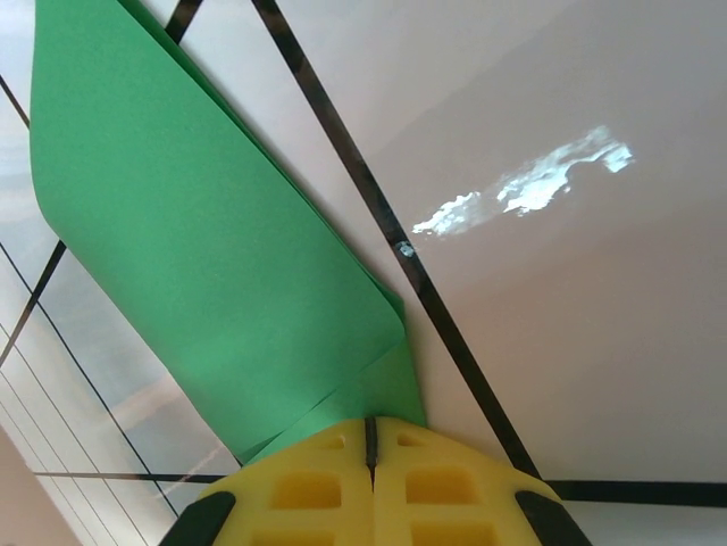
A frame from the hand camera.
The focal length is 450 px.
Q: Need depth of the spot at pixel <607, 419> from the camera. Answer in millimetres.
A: 62
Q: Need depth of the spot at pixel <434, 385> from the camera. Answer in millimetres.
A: 79
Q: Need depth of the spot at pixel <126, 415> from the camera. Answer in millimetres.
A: 196
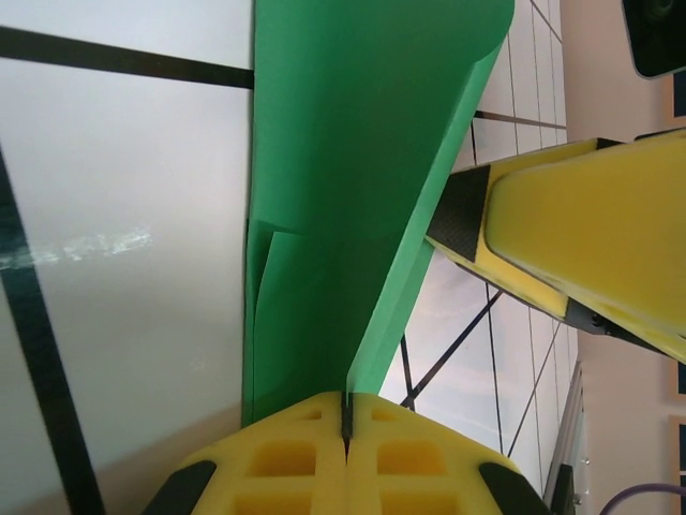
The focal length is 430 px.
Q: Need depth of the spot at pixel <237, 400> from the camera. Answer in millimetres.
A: 84
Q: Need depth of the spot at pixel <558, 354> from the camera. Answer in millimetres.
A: 434
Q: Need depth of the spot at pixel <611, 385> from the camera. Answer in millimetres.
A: 591
